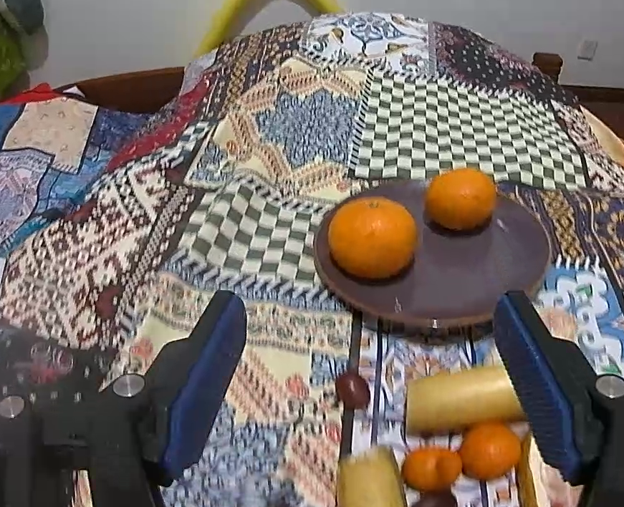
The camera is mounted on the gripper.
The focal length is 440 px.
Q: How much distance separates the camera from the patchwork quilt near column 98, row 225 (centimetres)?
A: around 37 centimetres
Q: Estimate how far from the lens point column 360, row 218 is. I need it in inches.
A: around 13 inches
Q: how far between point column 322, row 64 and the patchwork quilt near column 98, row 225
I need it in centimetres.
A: around 36 centimetres
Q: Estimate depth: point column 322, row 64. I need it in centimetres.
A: around 55 centimetres
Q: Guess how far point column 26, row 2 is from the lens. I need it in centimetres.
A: around 109 centimetres
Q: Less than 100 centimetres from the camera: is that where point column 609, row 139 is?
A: yes
